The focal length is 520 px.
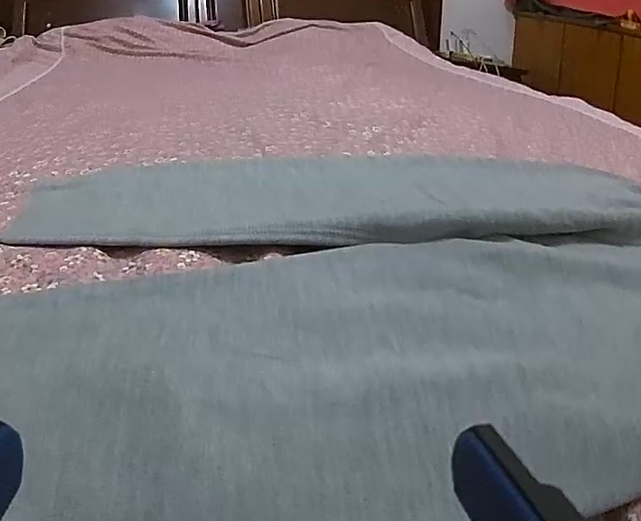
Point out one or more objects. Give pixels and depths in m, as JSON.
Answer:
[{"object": "grey pants", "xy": [300, 377], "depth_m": 0.229}]

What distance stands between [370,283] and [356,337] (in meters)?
0.04

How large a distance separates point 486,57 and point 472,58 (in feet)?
0.40

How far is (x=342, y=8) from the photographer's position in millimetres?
2237

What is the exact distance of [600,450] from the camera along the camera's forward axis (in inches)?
8.00

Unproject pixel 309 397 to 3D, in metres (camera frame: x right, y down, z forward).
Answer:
(-0.004, 0.059, 0.220)

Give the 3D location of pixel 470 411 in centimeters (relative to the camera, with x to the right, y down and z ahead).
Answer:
(6.8, 6.6, 21.8)

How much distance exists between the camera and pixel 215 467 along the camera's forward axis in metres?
0.18

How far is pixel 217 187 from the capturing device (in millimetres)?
405

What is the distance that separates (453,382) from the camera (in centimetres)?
23.2

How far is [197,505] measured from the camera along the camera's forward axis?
171 millimetres

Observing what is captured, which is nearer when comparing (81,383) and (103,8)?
(81,383)

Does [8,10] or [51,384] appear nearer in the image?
[51,384]

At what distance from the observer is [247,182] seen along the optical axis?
0.41m

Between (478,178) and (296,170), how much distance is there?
157mm

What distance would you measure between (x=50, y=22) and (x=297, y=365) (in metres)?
2.34

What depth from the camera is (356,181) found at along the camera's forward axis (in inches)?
16.28

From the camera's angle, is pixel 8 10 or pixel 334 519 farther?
pixel 8 10
